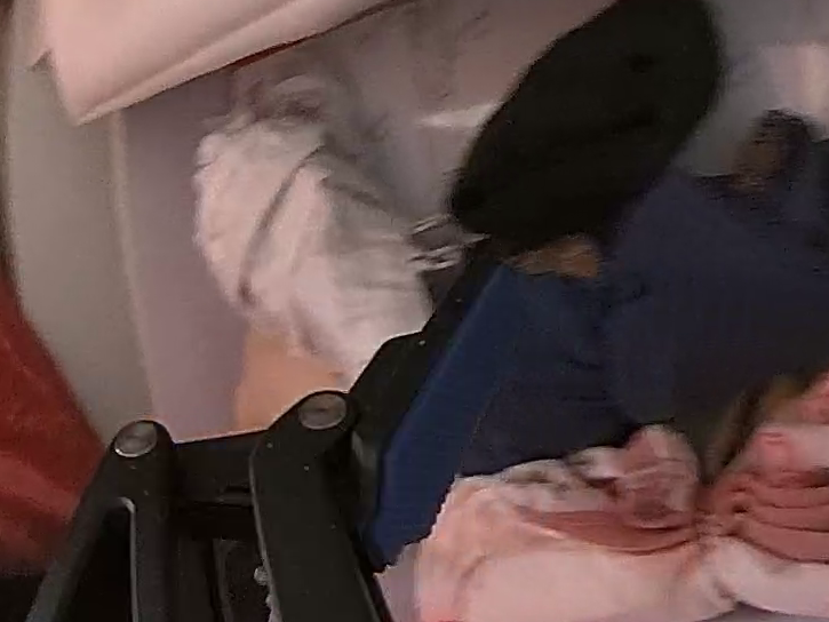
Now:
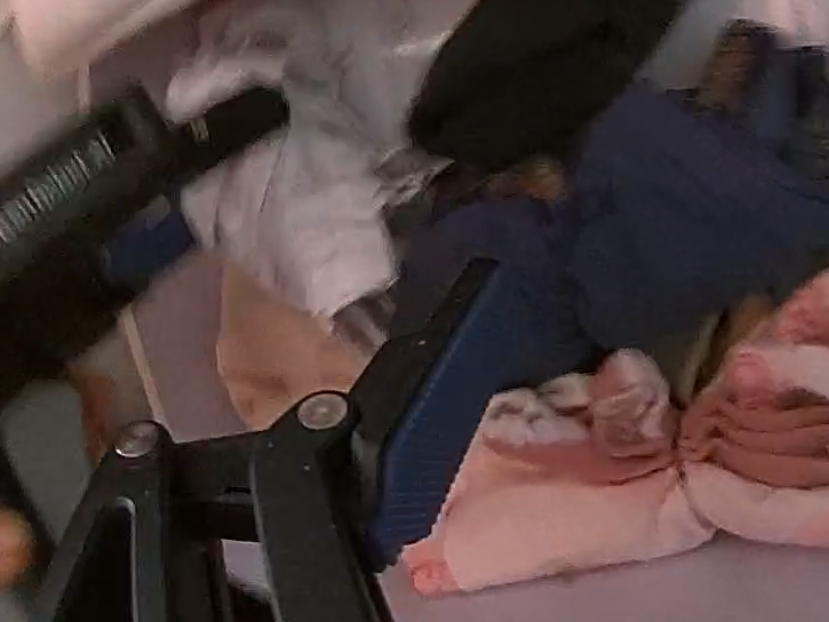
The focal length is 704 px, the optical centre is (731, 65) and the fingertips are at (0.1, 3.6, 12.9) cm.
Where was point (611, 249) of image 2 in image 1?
[643, 327]
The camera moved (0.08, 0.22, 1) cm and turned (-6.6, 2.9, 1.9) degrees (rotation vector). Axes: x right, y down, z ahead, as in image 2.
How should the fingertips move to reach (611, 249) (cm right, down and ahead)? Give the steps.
In image 1: (643, 327)
Lens distortion: too large to triangulate
Depth ≈ 18.3 cm
Right of the camera ≈ -3.2 cm
Down from the camera ≈ 5.0 cm
From the fingertips = (right, down, depth) − fingertips = (-3.2, 5.0, 18.3) − (0.1, 3.6, 12.9) = (-3.3, 1.4, 5.4) cm
Between the fingers? no
